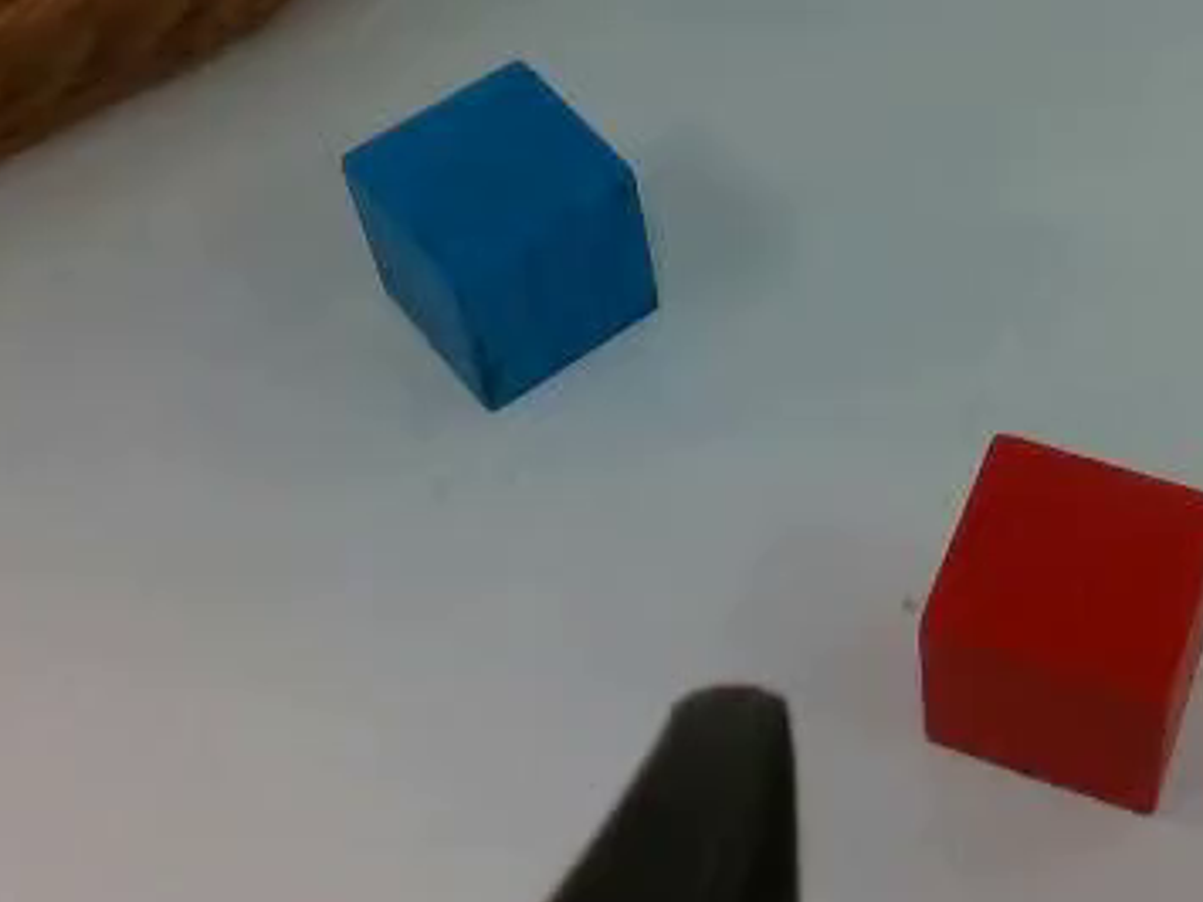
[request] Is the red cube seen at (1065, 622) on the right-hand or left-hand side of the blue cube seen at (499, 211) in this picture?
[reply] right
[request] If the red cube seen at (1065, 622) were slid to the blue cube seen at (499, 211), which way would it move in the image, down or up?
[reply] up
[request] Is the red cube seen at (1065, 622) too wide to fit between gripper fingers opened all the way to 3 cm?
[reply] yes
